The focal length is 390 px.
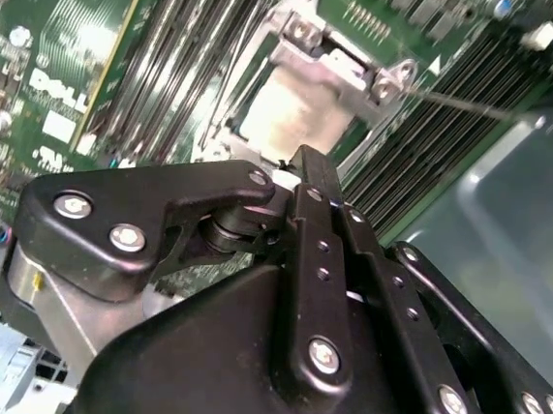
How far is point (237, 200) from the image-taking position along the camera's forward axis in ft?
0.351

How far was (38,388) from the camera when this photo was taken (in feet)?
0.591

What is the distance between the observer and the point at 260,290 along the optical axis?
0.081 metres

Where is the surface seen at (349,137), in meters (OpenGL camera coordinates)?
(0.036, 0.034, -0.187)

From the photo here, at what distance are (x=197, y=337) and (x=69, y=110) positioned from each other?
16.1 centimetres

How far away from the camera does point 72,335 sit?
6.6cm

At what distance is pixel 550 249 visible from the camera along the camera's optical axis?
146 millimetres

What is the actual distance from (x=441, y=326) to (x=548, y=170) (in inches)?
4.16

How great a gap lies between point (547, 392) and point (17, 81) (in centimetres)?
22.3

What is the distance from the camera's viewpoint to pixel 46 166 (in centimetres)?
19.9

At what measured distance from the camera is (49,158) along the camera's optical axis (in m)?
0.196

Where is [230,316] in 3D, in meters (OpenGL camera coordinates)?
(-0.008, -0.020, -0.071)

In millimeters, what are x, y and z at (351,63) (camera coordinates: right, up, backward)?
(33, 63, -166)

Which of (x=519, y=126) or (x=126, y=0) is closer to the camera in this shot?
(x=126, y=0)

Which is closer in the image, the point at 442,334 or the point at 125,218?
the point at 125,218

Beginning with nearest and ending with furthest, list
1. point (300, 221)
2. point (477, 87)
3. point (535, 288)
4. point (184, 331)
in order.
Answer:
1. point (184, 331)
2. point (300, 221)
3. point (535, 288)
4. point (477, 87)

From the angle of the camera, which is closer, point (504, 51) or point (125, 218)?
point (125, 218)

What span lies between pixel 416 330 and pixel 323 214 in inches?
1.74

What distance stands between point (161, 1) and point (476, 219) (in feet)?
0.565

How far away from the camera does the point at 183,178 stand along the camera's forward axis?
0.316 feet

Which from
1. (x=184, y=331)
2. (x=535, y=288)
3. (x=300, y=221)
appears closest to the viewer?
(x=184, y=331)

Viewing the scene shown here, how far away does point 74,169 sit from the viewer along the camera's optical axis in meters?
0.201

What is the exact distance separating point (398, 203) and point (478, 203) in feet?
0.130
